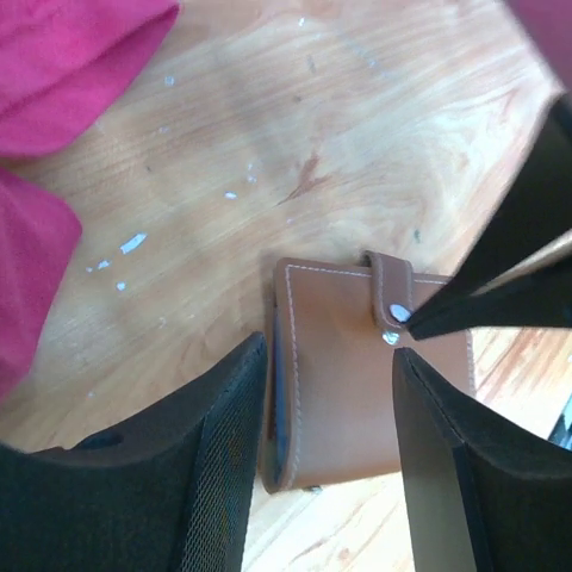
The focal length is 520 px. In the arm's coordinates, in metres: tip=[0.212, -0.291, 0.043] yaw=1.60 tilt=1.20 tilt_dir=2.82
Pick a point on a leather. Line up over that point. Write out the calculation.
Leather: pixel (336, 298)
Where the gripper would land: (283, 357)
Error right in the picture ≈ 0.023 m
Error up in the picture ≈ 0.022 m
Picture right, in the arm's axes = (cos(yaw), sin(yaw)) = (cos(1.60), sin(1.60)) = (-0.029, 1.000)
Picture up, in the arm's axes = (-sin(yaw), cos(yaw)) = (-1.000, -0.029)
Move = error right × picture right + error up × picture up = 0.023 × (-0.029, 1.000) + 0.022 × (-1.000, -0.029) = (-0.023, 0.022) m
New position = tip + move = (0.212, -0.291) + (-0.023, 0.022) = (0.189, -0.269) m
Length of the move = √((-0.023)² + 0.022²) = 0.032 m
Lined up before moving (within 0.02 m)? 0.032 ≥ 0.02, so no
